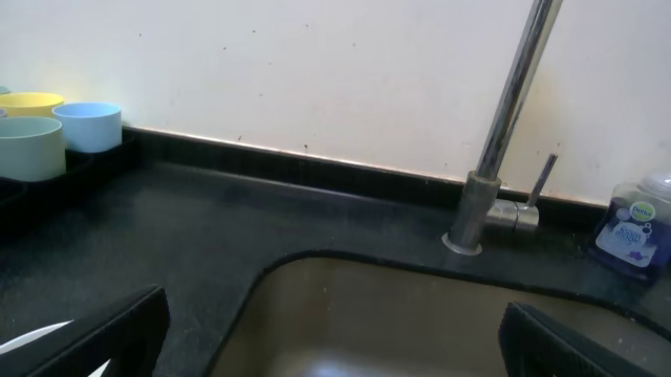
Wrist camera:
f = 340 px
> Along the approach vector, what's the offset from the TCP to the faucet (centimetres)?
26.4
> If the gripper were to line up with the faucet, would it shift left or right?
right
